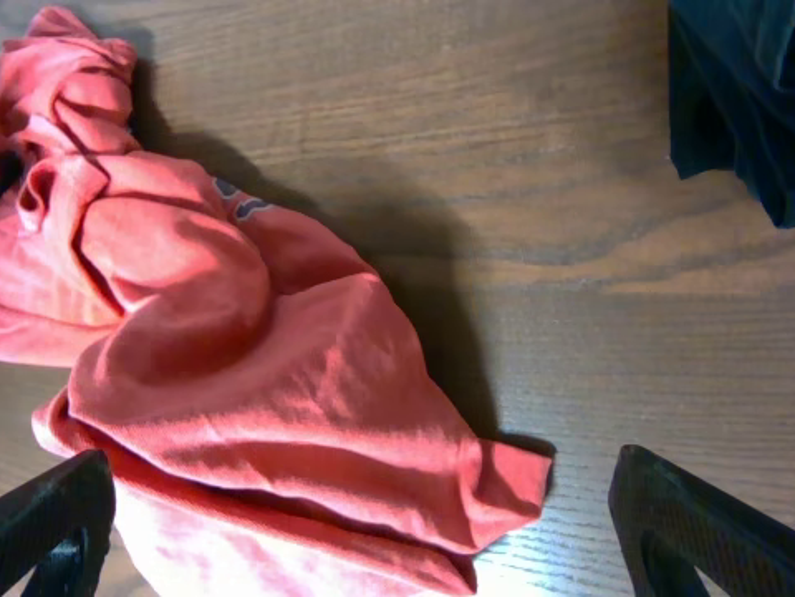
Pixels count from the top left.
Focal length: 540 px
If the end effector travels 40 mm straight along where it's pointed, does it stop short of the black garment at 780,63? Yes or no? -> yes
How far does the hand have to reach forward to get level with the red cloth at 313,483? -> 9.2 cm or so.
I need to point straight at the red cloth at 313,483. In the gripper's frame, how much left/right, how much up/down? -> In the tool frame, pointing the fingers straight at the red cloth at 313,483 calls for a shift of 1.8 cm to the left and 8.6 cm down.
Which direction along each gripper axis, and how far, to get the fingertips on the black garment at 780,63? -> You'd move 12.1 cm to the right, 6.8 cm up and 9.6 cm forward.
